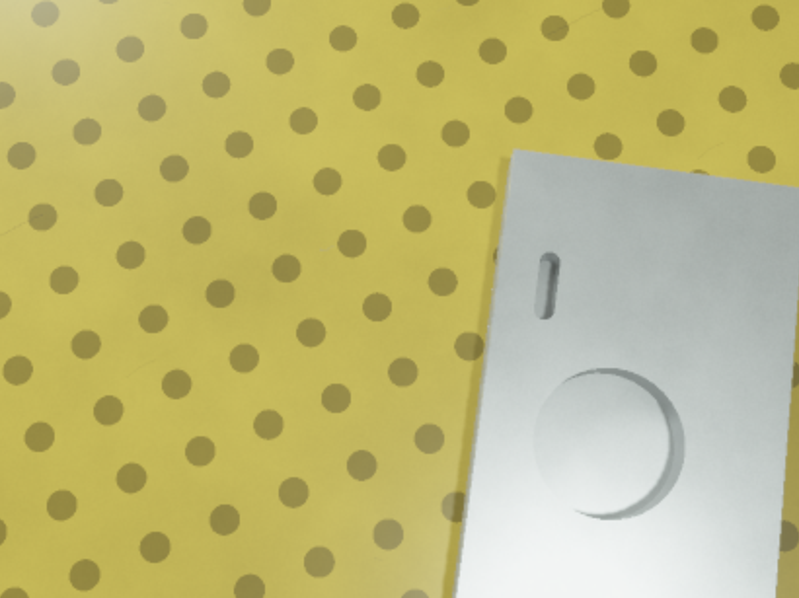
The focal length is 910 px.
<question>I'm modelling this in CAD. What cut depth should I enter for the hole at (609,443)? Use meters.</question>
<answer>about 0.012 metres</answer>
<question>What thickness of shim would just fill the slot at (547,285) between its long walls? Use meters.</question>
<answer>about 0.006 metres</answer>
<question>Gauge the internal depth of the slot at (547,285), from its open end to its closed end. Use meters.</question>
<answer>about 0.010 metres</answer>
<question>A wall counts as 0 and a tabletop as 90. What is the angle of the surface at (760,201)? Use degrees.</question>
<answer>about 90 degrees</answer>
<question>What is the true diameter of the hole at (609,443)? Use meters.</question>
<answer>about 0.043 metres</answer>
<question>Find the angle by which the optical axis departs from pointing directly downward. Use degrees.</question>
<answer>about 13 degrees</answer>
